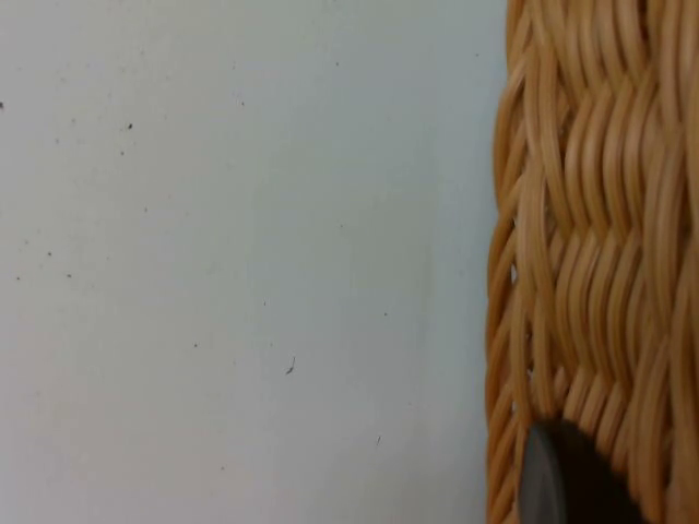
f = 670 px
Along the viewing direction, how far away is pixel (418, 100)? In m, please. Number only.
0.243
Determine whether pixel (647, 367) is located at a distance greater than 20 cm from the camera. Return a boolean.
false
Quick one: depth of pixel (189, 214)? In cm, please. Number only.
20.0
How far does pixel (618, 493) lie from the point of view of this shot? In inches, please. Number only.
4.7
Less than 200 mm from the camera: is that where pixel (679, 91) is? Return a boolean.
true
